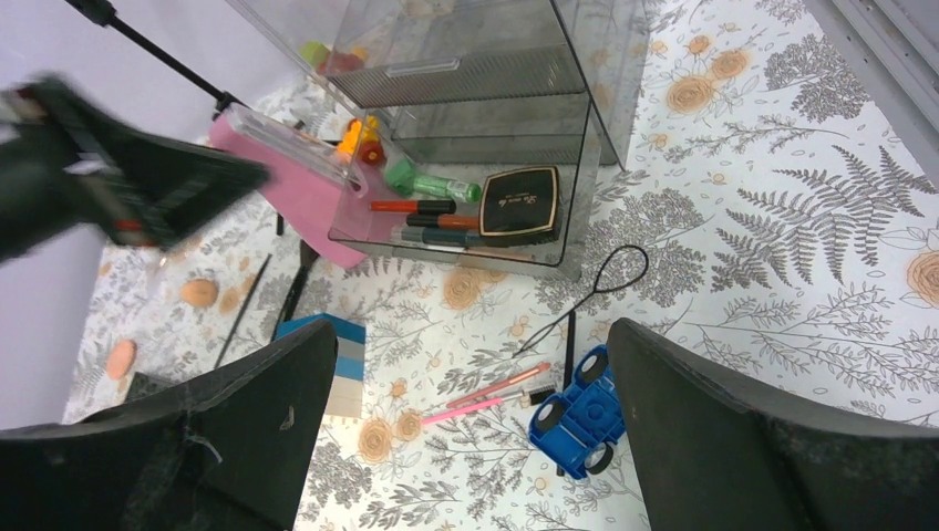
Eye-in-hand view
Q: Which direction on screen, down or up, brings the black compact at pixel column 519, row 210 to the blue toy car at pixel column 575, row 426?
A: Down
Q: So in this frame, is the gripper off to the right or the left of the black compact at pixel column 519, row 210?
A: Left
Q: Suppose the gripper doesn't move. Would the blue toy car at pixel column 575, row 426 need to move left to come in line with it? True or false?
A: True
